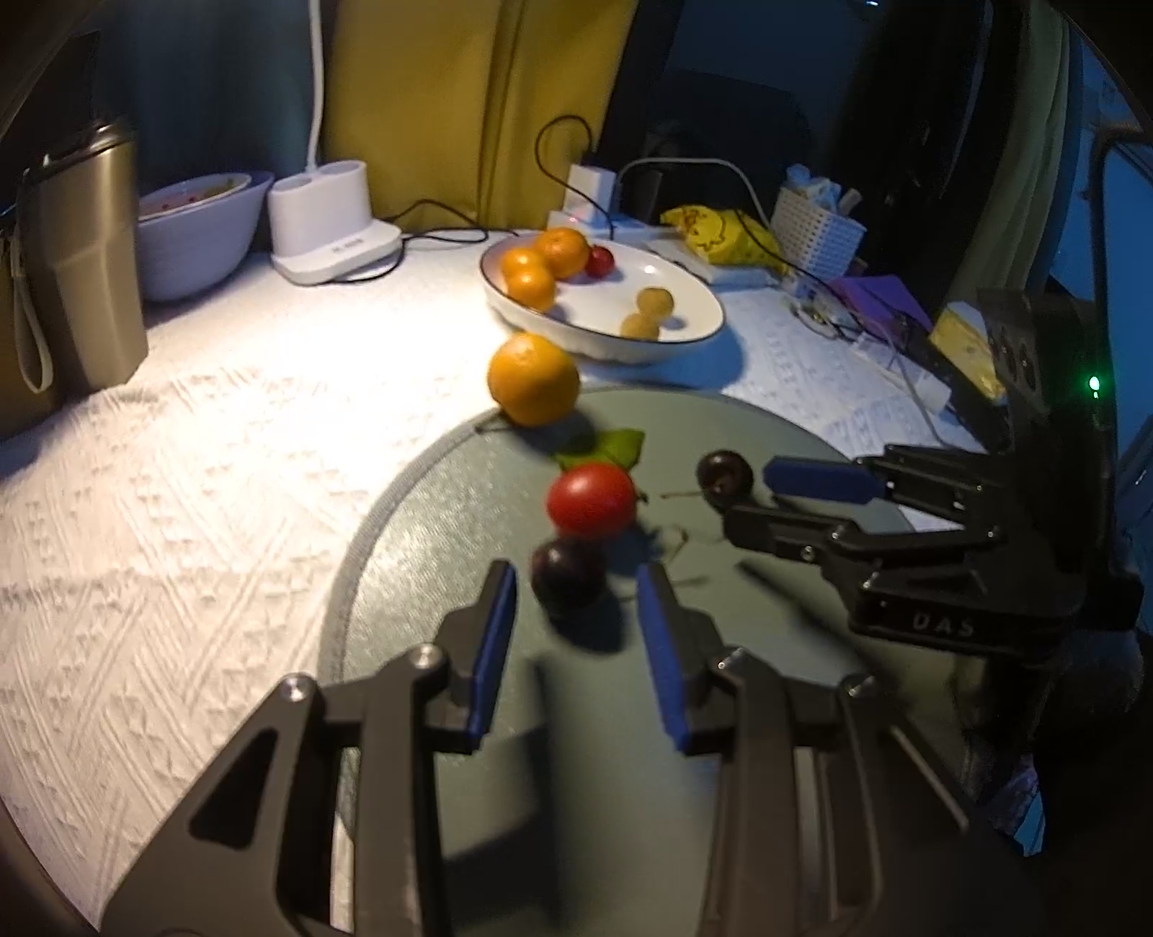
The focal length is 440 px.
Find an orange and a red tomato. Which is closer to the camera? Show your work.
Orange: pixel (534, 378), depth ≈ 18.2 cm
Red tomato: pixel (590, 502), depth ≈ 15.7 cm
Compare the depths: 15.7 < 18.2
Closer to the camera: red tomato
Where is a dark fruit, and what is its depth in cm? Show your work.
Pixel: (566, 564)
Edge pixels: (532, 588), (605, 560)
Size in pixels = √((605 - 532)² + (588 - 560)²) = 78 px
True size ≈ 2.5 cm
Distance = focal length × true size / size in pixels = 440 × 2.5 / 78 = 14.1 cm
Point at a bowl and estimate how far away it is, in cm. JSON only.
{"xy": [594, 300], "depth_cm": 31.6}
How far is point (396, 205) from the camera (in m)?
0.351
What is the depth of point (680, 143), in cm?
47.2
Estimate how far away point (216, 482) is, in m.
0.148
